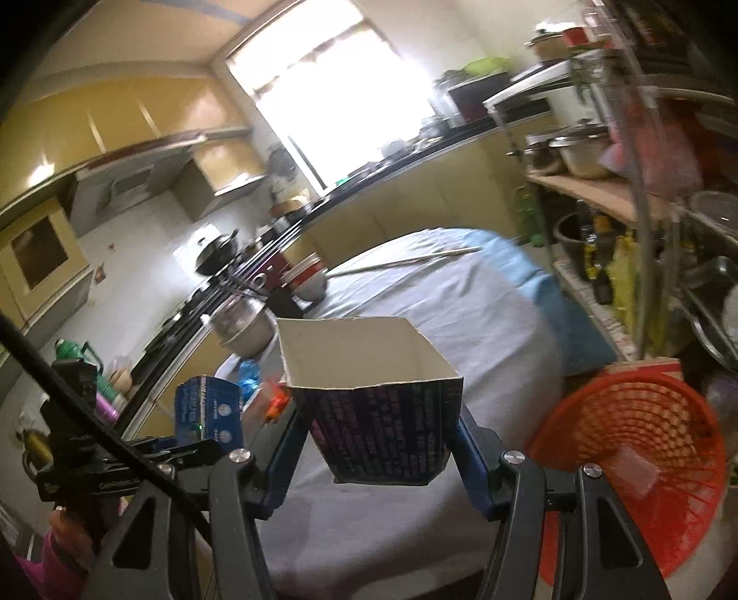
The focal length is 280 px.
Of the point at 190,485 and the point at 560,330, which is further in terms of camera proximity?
the point at 560,330

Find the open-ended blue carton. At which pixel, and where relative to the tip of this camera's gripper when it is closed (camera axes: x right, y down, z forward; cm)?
(383, 429), offset (0.2, -0.1, -3.5)

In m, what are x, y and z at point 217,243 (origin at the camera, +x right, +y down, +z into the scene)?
(-0.826, -0.439, 1.301)

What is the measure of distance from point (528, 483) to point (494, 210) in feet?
5.589

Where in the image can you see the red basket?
(646, 439)

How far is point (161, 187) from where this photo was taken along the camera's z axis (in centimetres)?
128.4

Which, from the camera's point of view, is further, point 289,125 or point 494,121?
point 289,125

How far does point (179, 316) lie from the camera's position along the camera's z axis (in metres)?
0.851

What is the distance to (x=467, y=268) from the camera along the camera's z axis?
456mm

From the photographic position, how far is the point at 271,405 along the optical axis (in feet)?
1.428

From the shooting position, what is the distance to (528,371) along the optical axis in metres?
0.251

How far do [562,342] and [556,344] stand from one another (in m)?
0.026

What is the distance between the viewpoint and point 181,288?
139.4 centimetres

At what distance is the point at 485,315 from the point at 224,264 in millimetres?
1421

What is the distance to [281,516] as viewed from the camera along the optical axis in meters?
0.270

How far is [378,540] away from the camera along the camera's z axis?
0.200 m

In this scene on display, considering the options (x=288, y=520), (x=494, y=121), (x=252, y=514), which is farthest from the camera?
(x=494, y=121)

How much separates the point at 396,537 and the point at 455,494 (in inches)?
2.53

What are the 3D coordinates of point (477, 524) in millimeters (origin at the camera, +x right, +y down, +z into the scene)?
(95, 180, 199)
